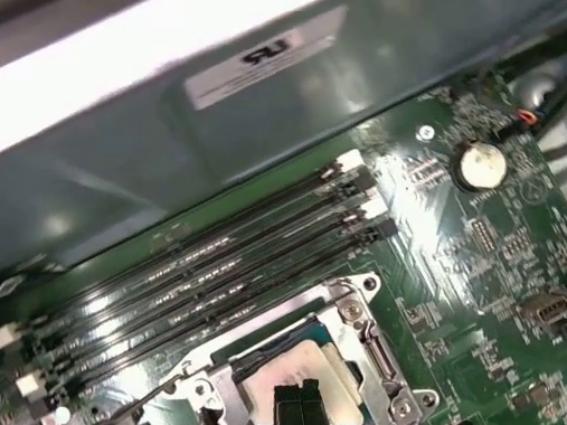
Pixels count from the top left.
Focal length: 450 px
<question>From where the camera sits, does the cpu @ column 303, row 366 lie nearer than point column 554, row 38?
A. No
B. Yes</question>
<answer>B</answer>
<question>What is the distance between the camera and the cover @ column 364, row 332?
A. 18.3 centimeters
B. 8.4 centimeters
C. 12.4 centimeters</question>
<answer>A</answer>
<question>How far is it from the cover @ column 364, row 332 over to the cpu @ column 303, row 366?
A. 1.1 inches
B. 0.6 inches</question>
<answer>A</answer>
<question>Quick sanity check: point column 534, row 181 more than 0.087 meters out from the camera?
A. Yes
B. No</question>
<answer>A</answer>
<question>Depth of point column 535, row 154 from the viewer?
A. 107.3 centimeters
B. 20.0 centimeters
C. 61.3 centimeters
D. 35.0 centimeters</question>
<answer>B</answer>
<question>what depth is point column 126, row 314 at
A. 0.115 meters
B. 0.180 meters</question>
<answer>B</answer>
